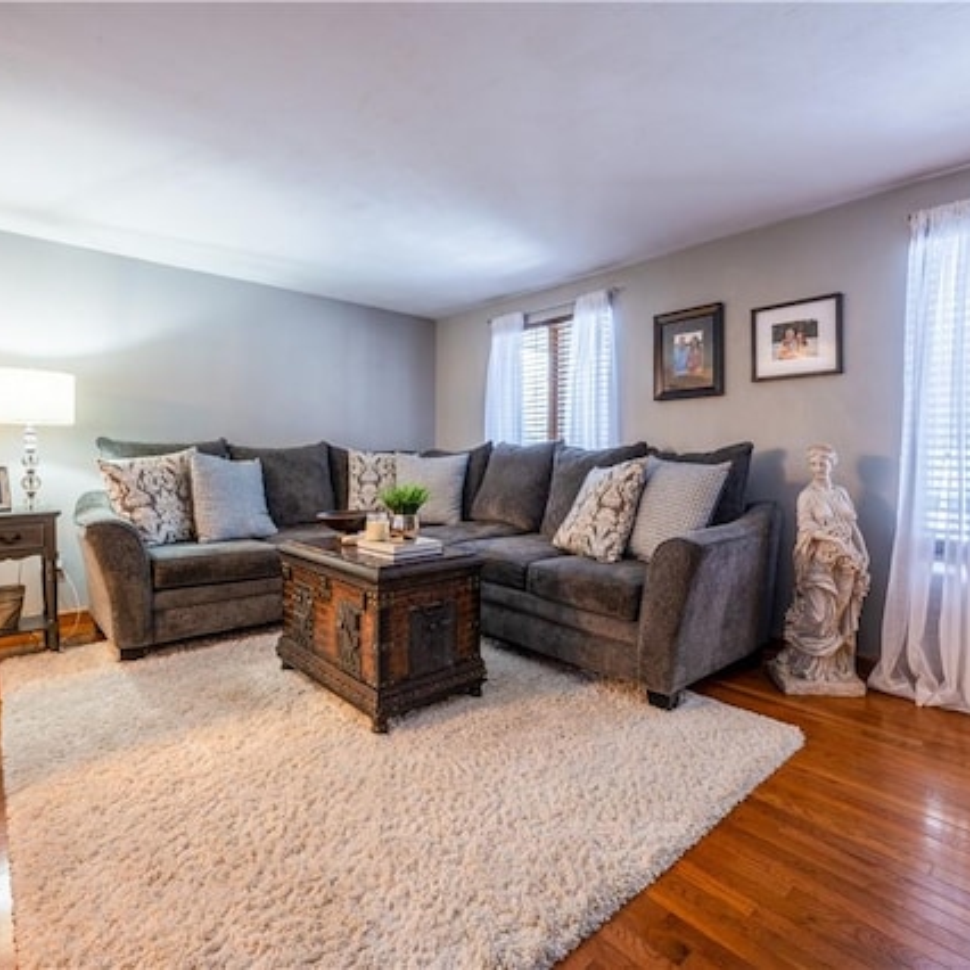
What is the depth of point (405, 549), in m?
2.307
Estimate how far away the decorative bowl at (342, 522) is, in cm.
256.4
